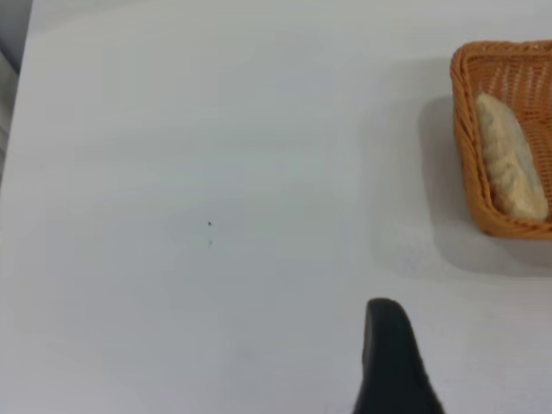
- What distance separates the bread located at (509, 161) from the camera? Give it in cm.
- 47.8 cm
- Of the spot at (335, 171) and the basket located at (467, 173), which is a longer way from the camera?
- The spot at (335, 171)
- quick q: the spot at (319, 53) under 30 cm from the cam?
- No
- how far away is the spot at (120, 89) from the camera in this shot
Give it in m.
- 0.624 m
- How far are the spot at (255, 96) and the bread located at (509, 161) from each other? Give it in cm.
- 27.5 cm
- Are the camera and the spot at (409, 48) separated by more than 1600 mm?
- No
